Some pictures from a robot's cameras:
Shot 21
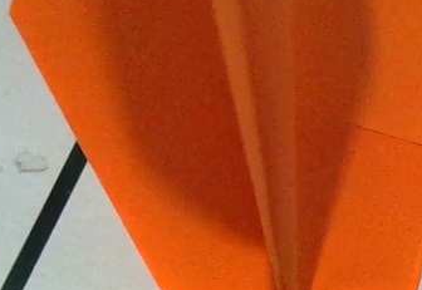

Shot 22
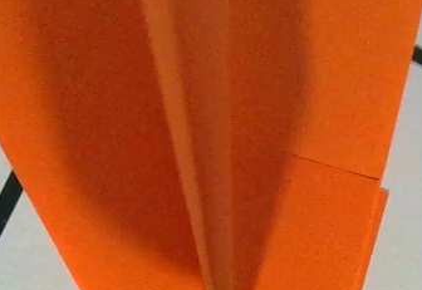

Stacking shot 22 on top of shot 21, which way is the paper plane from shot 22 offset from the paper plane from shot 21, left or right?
Left
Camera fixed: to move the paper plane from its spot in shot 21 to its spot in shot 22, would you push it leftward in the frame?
Yes
